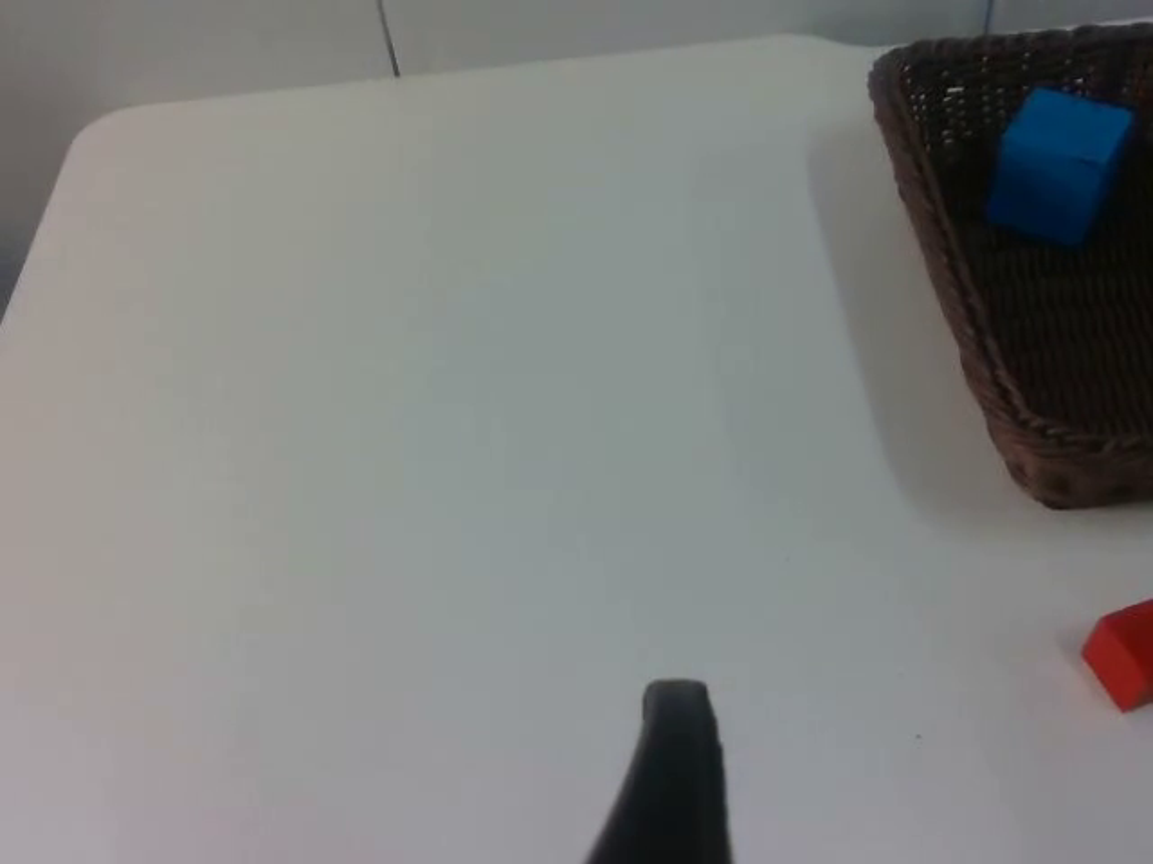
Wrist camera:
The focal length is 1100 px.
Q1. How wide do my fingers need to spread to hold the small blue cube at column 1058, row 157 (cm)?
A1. 5.3

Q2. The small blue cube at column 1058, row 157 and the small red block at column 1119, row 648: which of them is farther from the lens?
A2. small blue cube

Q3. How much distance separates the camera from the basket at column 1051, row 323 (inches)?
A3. 21.0

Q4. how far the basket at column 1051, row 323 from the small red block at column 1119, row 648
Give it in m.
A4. 0.186

